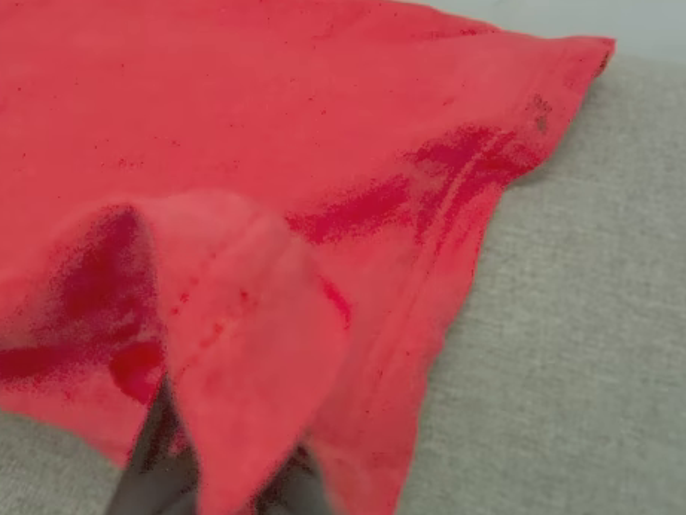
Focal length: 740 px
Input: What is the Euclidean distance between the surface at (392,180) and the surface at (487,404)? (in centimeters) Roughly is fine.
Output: Approximately 7 centimeters
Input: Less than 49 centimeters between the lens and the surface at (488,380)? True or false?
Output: True
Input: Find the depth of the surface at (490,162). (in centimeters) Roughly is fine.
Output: Approximately 25 centimeters
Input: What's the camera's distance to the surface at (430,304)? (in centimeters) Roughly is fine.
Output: Approximately 21 centimeters
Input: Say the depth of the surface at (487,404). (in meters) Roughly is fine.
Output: Approximately 0.20 meters
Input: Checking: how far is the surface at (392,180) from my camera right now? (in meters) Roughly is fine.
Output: Approximately 0.23 meters
